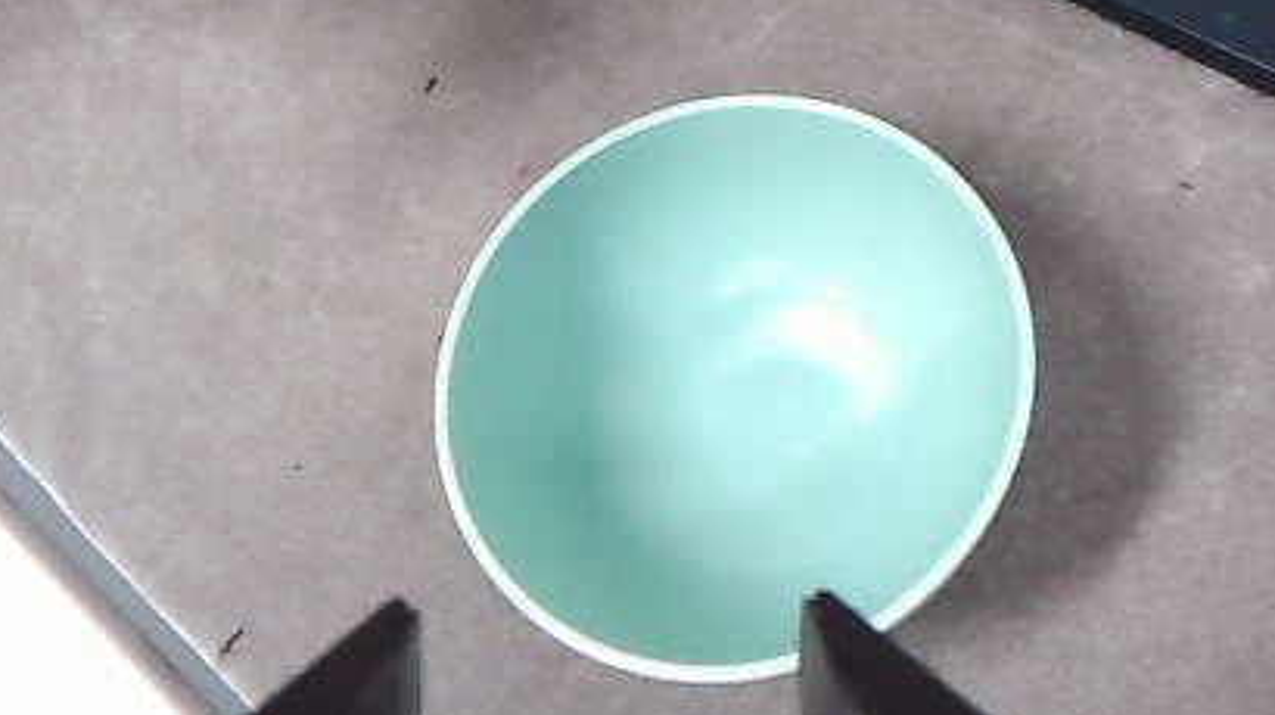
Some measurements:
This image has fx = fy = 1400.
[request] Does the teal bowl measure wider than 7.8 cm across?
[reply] Yes.
